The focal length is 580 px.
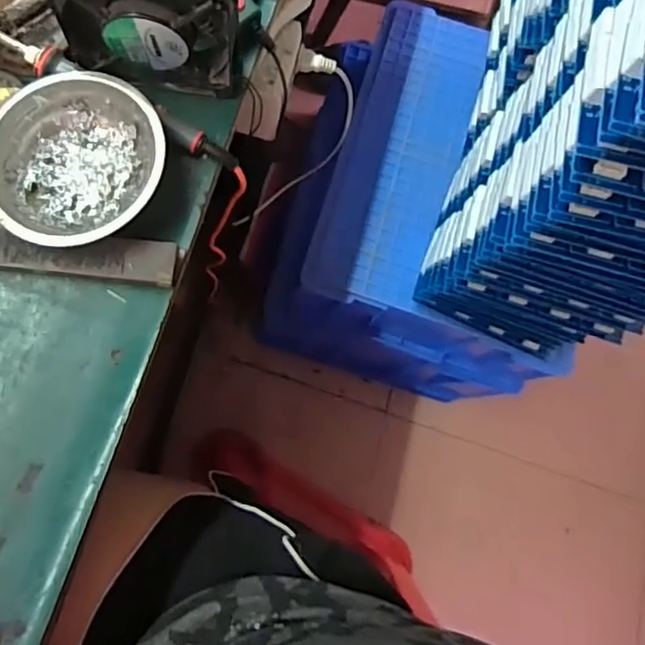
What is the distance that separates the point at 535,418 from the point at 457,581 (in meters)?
0.37

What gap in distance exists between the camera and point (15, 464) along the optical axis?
0.38 metres

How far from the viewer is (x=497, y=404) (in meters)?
1.38

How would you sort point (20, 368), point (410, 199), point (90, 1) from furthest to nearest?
1. point (410, 199)
2. point (20, 368)
3. point (90, 1)

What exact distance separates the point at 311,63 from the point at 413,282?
0.33 meters

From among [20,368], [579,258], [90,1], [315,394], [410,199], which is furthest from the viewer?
[315,394]

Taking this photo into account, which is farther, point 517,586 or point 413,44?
point 517,586

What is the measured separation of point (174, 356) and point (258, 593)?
598 mm

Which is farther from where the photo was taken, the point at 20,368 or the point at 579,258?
the point at 579,258

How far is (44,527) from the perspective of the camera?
371mm

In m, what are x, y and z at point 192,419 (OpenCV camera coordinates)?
(-0.276, 0.191, 1.232)

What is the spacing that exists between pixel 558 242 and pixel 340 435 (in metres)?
0.85

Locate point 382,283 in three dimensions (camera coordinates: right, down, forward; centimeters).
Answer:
(7.1, -5.6, 76.6)

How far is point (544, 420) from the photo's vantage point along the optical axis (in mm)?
1380

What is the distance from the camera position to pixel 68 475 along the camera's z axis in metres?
0.38

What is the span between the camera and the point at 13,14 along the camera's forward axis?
15.43 inches

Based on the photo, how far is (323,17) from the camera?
129.5 cm

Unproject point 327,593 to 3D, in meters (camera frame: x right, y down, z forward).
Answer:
(-0.002, 0.190, 0.473)

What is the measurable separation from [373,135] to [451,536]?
35.59 inches

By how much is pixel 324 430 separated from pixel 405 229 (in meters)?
0.58

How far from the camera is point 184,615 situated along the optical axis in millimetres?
461

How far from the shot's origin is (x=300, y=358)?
3.998 feet

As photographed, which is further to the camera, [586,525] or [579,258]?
[586,525]
